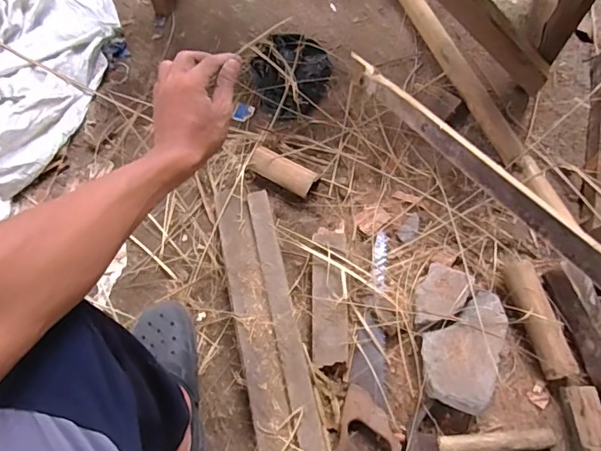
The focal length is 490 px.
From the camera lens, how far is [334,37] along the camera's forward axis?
1.103m

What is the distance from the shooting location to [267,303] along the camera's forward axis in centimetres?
82.2

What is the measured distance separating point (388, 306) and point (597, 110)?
0.585 meters

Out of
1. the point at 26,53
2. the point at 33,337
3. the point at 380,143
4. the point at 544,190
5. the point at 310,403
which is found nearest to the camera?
the point at 33,337

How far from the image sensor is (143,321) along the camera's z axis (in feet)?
2.744

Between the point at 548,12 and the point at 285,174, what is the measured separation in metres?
0.589

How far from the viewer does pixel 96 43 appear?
1084 mm

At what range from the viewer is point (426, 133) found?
0.613 meters

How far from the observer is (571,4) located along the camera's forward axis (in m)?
0.830

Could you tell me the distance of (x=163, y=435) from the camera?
2.039 ft

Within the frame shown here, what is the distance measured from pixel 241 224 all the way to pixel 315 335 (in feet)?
0.784

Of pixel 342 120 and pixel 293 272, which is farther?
pixel 342 120

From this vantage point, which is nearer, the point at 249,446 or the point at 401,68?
the point at 249,446

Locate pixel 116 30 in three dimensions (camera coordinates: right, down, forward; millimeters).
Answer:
(-432, -458, 1115)

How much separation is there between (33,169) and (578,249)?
962 mm

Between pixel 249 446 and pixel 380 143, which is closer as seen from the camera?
pixel 249 446

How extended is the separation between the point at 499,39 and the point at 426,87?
0.561ft

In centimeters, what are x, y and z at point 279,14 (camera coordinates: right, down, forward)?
(-5.2, -50.9, 115.4)

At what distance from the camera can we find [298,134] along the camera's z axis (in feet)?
3.240

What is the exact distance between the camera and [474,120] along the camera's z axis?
97.7cm

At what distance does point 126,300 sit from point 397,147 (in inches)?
23.84

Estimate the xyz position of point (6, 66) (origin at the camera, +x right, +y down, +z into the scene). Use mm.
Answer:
(-661, -357, 1065)

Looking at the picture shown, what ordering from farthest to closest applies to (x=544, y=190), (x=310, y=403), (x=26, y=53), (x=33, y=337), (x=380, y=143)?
1. (x=26, y=53)
2. (x=380, y=143)
3. (x=544, y=190)
4. (x=310, y=403)
5. (x=33, y=337)
